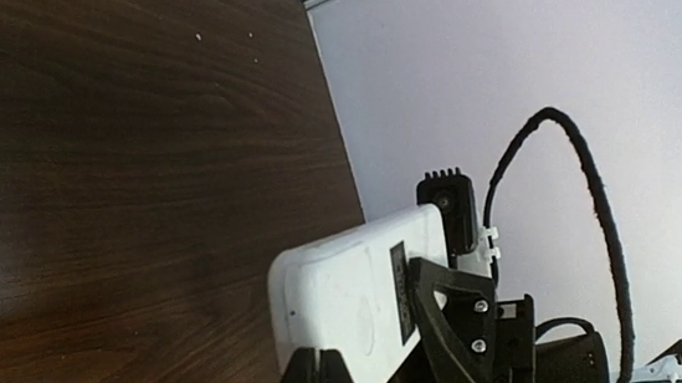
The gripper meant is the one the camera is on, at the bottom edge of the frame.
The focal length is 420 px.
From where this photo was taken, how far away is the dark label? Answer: That's 14.5 cm.
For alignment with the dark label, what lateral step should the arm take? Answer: My estimate is 2.8 cm to the right.
